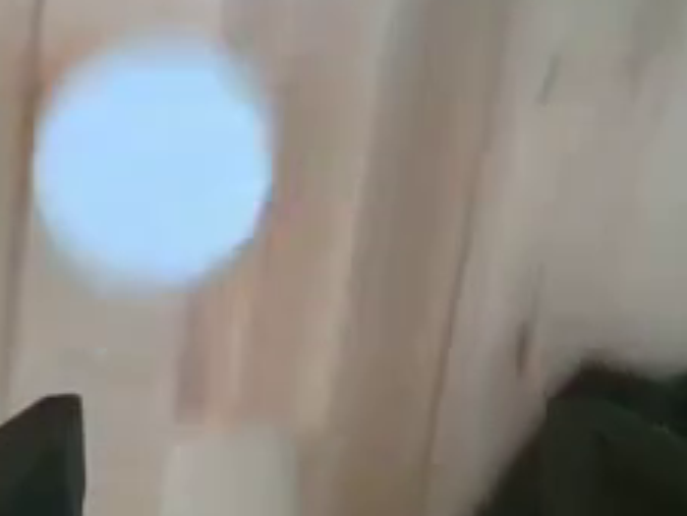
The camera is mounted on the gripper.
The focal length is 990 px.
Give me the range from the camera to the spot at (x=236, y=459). It's roughly 27.1 centimetres from the lens.
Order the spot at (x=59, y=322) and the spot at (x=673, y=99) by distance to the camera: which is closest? The spot at (x=59, y=322).
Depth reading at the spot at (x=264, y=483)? The camera is 27.6 centimetres from the spot at (x=264, y=483).
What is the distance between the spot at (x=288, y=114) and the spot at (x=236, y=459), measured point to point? It's about 9.6 centimetres.
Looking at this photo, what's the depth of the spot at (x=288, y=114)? 24.4 centimetres from the camera.
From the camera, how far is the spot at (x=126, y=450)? I'd estimate 25.8 centimetres.
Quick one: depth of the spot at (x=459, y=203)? The camera is 26.9 centimetres from the spot at (x=459, y=203).
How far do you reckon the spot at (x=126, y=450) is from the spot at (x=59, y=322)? They're about 4.2 centimetres apart.
